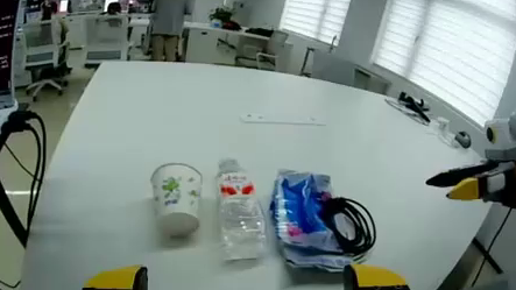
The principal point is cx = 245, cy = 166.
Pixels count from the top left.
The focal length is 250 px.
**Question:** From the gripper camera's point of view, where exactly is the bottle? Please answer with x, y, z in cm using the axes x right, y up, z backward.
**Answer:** (-0.5, -7.1, -31.4)

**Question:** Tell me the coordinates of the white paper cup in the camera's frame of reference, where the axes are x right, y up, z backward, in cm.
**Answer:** (-8.8, -2.8, -30.7)

